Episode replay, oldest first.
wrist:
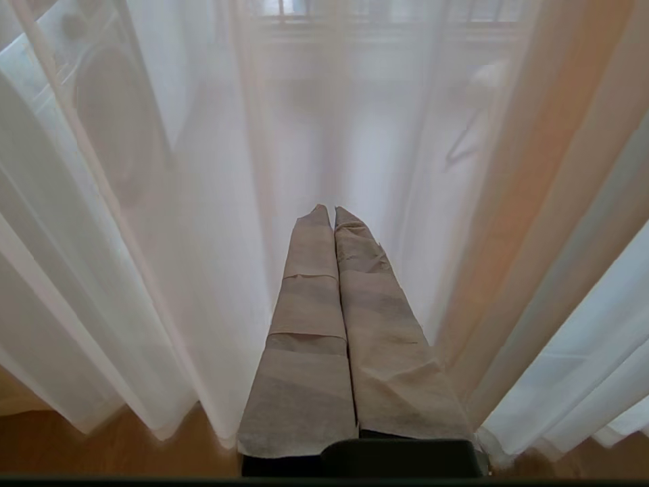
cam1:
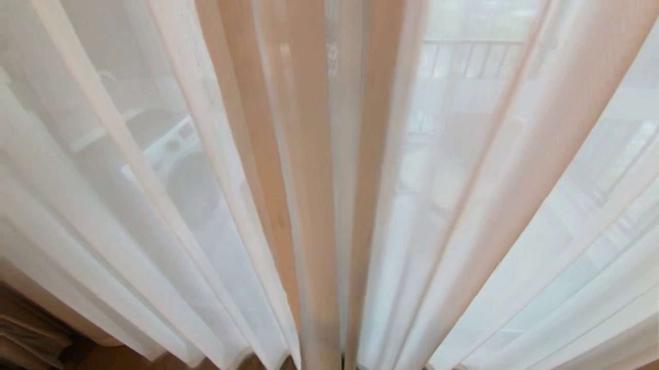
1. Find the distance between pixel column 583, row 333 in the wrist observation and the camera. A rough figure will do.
73 centimeters
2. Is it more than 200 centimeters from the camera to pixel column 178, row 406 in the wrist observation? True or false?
false
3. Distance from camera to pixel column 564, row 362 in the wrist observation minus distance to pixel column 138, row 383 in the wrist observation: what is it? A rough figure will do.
-22 centimeters
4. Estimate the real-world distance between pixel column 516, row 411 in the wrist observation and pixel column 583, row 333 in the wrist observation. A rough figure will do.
31 centimeters
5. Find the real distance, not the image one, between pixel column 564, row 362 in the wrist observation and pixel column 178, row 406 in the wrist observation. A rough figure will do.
90 centimeters
